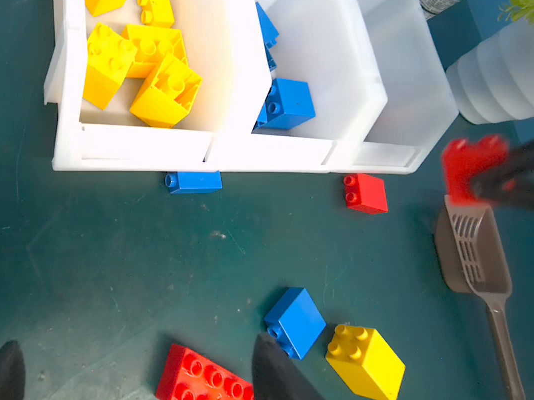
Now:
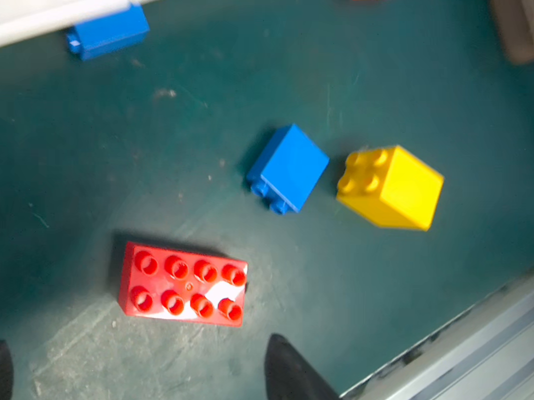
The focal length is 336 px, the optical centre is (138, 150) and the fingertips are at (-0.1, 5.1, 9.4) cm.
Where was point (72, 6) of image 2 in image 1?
[185, 162]
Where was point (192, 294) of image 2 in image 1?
out of view
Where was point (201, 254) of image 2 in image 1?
[230, 371]
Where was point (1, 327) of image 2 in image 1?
[64, 386]
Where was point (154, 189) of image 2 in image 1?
[199, 306]
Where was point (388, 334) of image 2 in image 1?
out of view
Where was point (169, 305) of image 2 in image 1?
out of view
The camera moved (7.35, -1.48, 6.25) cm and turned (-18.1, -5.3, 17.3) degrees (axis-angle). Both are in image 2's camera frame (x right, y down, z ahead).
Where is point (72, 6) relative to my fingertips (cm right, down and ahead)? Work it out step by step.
In image 1: (185, 162)
Lens distortion: small
With the camera's turn undone = (185, 162) rotated by (18.1, 5.3, -17.3) degrees = (205, 33)
Parallax in x = 205 - 72 = 133 px
Pixels from centre = 205 - 138 = 67 px
Depth = (focal length * move right - pixels from centre * move ahead) / parallax = (336 * 7.35 - 67 * 6.25) / 133 = (2469.6 - 418.75) / 133 = 2050.85 / 133 = 15.4 cm
Right of the camera: about -3.0 cm
Down from the camera: about -6.2 cm
Offset = (right, down, depth) - fingertips = (-3.0, -6.2, 15.4) - (-0.1, 5.1, 9.4) = (-2.9, -11.3, 6.0) cm
Between the fingers? no
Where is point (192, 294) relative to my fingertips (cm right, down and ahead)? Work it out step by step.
In image 1: out of view, so can't triangulate
Estimated depth: about 16.7 cm
Right of the camera: about 2.7 cm
Down from the camera: about 6.7 cm
Offset = (right, down, depth) - fingertips = (2.7, 6.7, 16.7) - (-0.1, 5.1, 9.4) = (2.8, 1.6, 7.3) cm
Between the fingers? no
